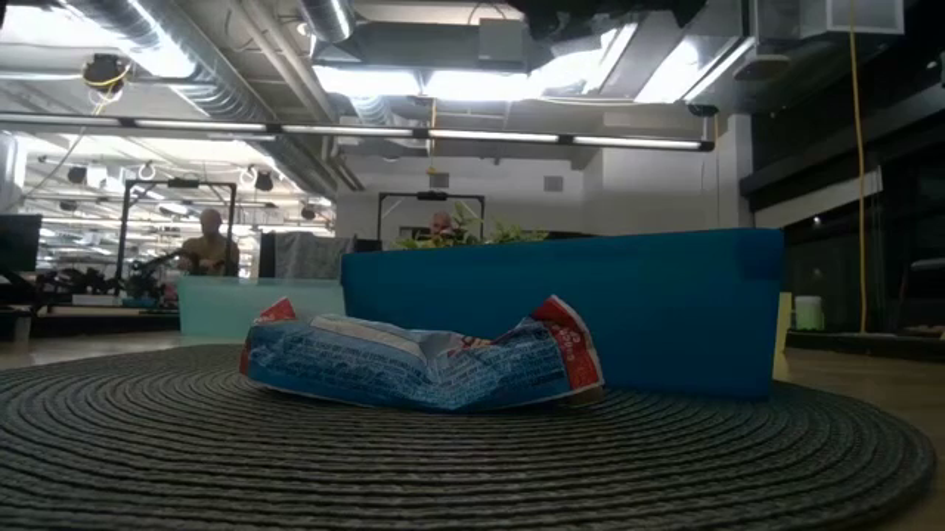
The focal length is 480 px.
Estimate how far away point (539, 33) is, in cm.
52.2
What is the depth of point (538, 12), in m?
0.470
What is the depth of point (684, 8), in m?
0.495
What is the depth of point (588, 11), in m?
0.472
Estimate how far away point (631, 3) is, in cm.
47.2
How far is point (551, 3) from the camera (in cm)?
47.4
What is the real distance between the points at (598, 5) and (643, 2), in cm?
4.8
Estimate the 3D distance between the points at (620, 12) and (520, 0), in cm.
11.1
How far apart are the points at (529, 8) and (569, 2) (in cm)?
4.2
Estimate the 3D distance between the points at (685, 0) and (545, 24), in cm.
14.5
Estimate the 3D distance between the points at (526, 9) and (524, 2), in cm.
0.9
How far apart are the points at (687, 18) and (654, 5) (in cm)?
3.9
